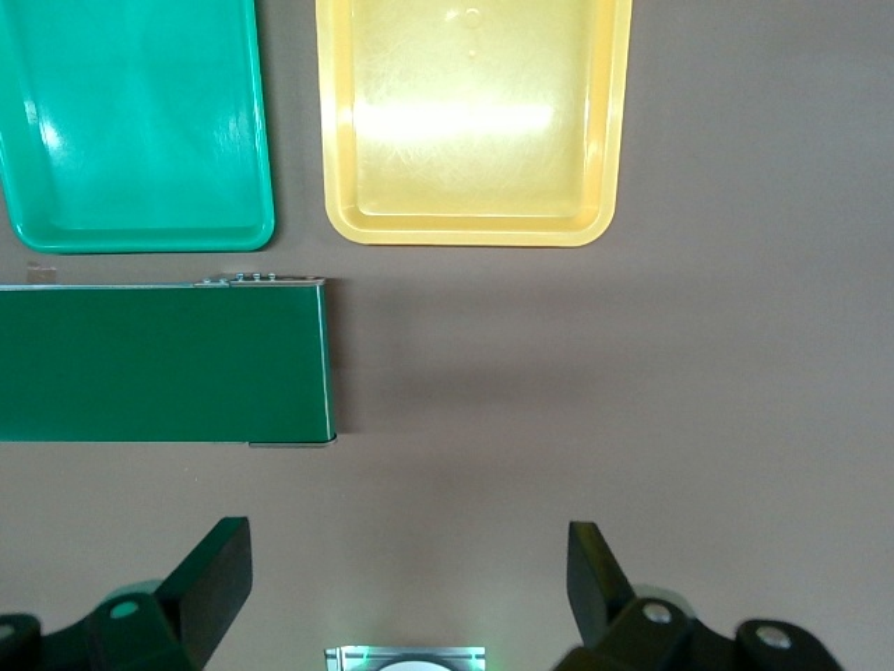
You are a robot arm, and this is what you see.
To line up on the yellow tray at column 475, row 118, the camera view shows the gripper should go up.
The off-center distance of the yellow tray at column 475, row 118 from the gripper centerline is 0.037 meters to the right.
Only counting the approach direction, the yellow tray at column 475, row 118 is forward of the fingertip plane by 0.360 meters.
